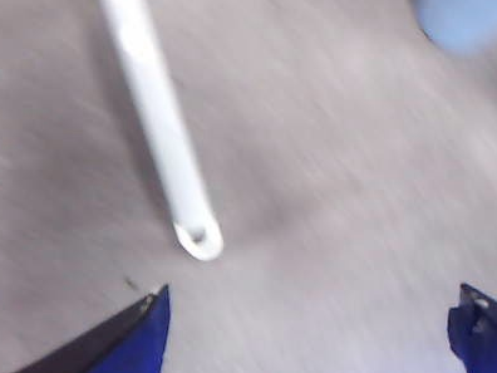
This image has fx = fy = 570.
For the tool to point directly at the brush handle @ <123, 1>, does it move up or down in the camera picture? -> up
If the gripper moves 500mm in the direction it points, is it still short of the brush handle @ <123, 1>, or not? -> nope
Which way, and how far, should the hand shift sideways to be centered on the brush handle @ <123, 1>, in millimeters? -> left by 105mm
